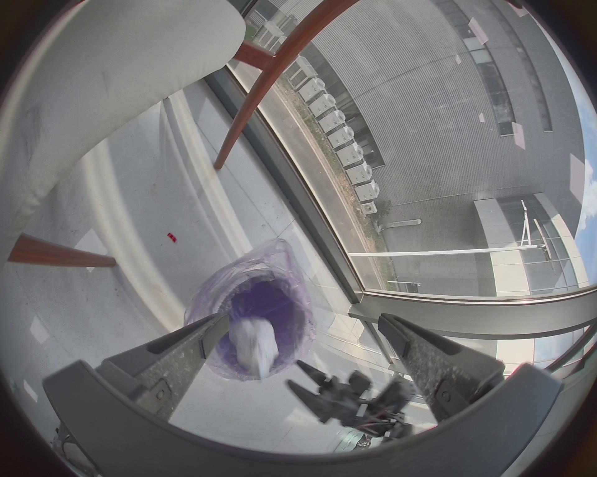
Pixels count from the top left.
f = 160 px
The estimated depth of pixel (290, 196) from the camera is 65.6 centimetres.
In this image, the depth of pixel (157, 196) is roughly 35.8 centimetres.
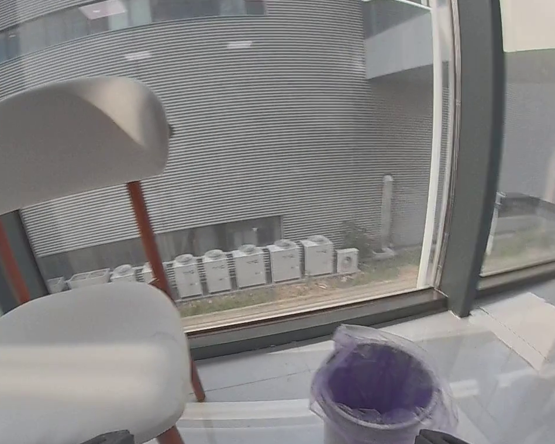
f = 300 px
The estimated depth of pixel (502, 318) from the camera is 102.3 centimetres.
In this image, the depth of pixel (192, 296) is roughly 96.9 centimetres.
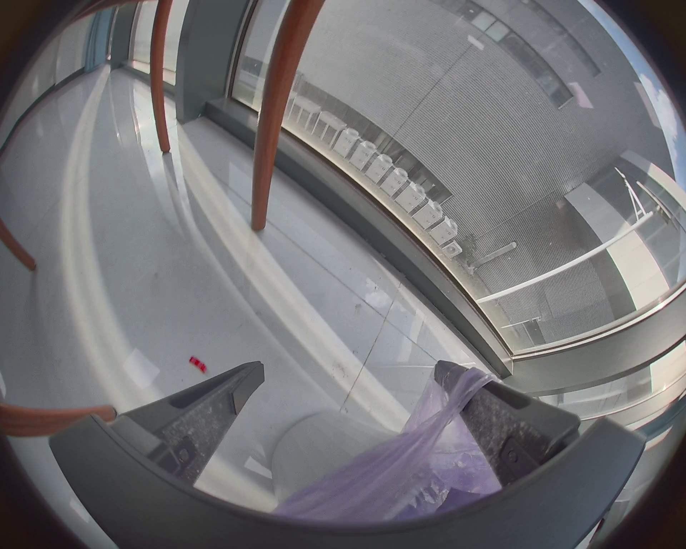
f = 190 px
The estimated depth of pixel (305, 161) from the camera is 41.8 centimetres.
In this image, the depth of pixel (283, 219) is roughly 38.9 centimetres.
